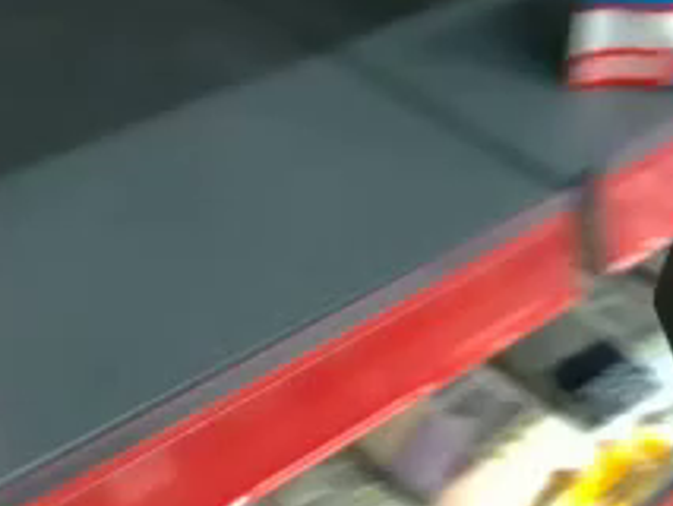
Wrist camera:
What distance separates point (393, 374) from the camera? Tell me briefly. Roughly 39 cm.
How far back from the lens is point (200, 475)? Tell me briefly. Depth: 34 cm.
I want to know how far point (554, 479) is from the camera. Tell me briefly. Around 80 cm.
Pick the farther one: point (45, 355) or point (507, 156). Tell me briefly. Looks like point (507, 156).
Check whether the distance from the camera to point (45, 289) is below 20 cm. no
Depth of point (560, 197) from the viewer? Tell me briefly. Maybe 44 cm.
